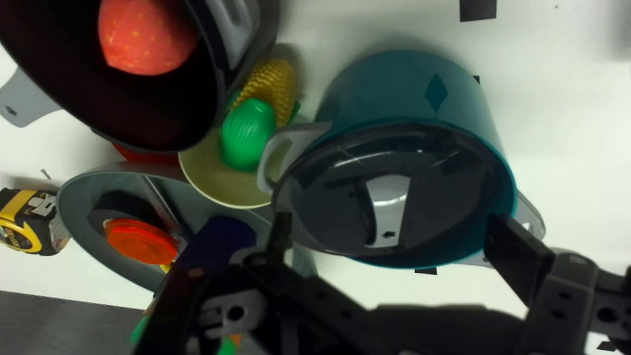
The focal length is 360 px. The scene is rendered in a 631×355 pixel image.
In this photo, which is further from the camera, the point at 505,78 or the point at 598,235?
the point at 598,235

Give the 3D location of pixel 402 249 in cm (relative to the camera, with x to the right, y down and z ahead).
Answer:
(4.9, 4.1, 20.7)

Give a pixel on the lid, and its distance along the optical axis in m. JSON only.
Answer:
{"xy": [427, 196], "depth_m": 0.169}

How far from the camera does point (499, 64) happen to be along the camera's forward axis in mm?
207

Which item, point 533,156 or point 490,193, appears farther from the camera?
point 533,156

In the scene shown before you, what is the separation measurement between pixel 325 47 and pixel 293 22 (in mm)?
24

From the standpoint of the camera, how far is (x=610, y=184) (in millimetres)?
250

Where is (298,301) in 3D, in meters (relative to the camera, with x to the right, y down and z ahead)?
(-0.004, 0.030, 0.089)

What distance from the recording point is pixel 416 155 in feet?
0.498

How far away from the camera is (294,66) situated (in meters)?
0.232

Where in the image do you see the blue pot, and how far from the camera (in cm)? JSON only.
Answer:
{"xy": [412, 93], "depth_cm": 16.8}

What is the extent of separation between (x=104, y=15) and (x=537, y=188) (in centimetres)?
29.1

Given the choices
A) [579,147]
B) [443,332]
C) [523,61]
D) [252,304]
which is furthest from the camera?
[579,147]

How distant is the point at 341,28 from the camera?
0.687 ft

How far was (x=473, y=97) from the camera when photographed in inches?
7.28

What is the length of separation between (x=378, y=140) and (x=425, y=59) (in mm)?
76

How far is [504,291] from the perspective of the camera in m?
0.362

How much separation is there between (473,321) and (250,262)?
0.215 ft

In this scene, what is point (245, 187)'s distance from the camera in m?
0.232
